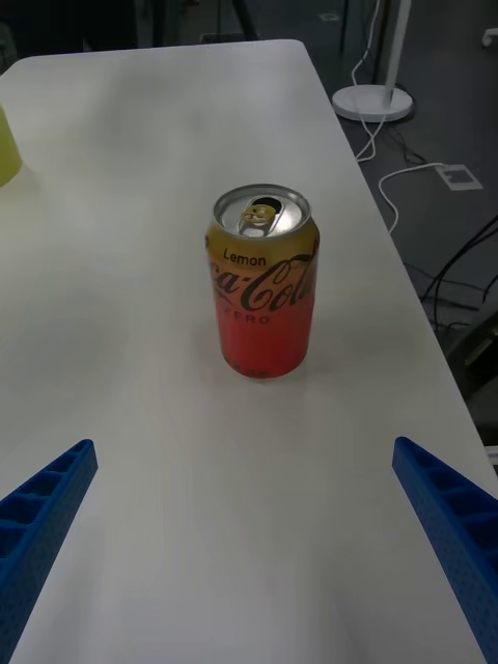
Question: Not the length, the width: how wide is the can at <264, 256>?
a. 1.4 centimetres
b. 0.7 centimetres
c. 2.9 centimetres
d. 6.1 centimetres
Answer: d

